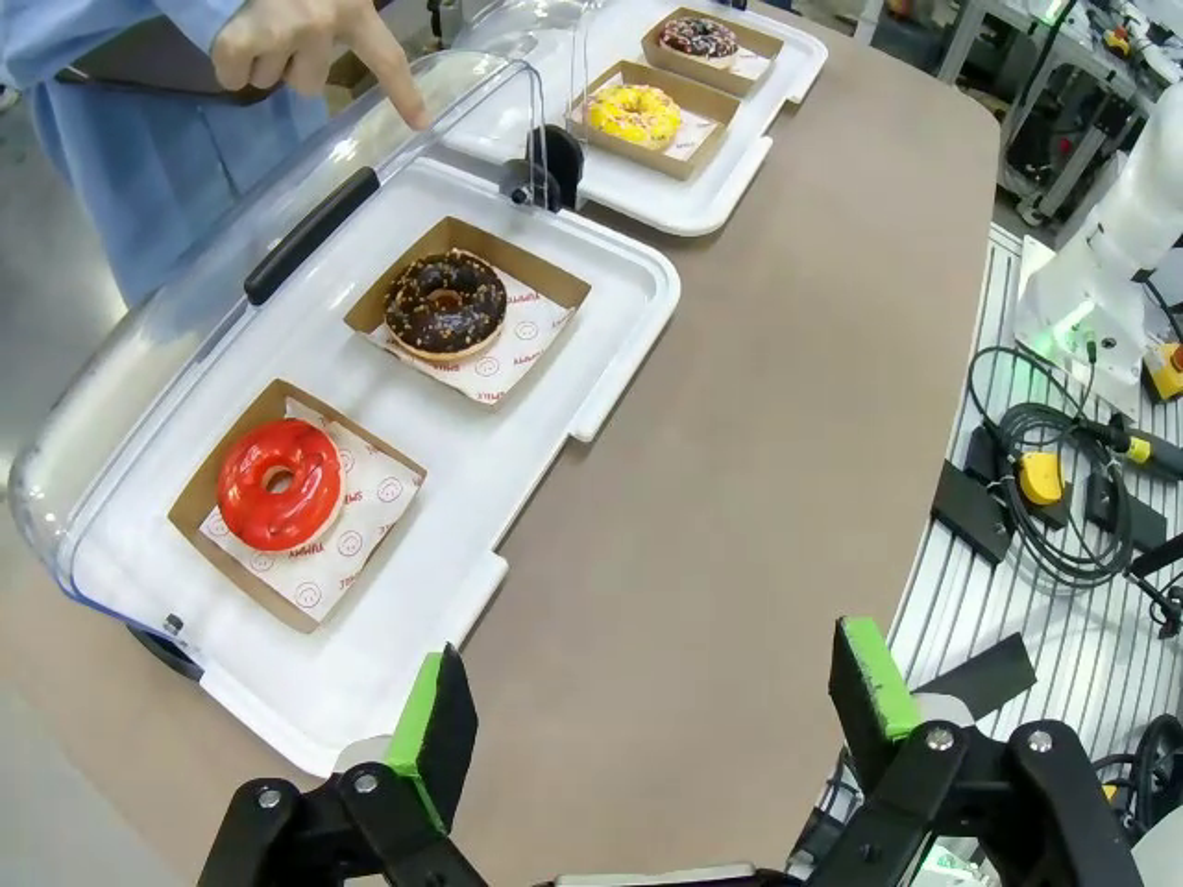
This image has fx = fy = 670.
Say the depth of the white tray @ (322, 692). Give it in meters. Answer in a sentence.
The camera is separated from the white tray @ (322, 692) by 0.368 m.
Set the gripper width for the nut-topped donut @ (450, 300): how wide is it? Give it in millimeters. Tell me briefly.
The true width of the nut-topped donut @ (450, 300) is 94 mm.
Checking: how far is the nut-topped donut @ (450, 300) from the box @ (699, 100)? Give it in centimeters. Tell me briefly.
Straight-line distance, the nut-topped donut @ (450, 300) to the box @ (699, 100): 42.4 cm.
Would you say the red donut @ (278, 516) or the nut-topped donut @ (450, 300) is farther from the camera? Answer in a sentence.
Between the red donut @ (278, 516) and the nut-topped donut @ (450, 300), the greater distance from the camera belongs to the nut-topped donut.
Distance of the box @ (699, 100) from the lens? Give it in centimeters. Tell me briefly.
The box @ (699, 100) sits 69.8 cm from the camera.
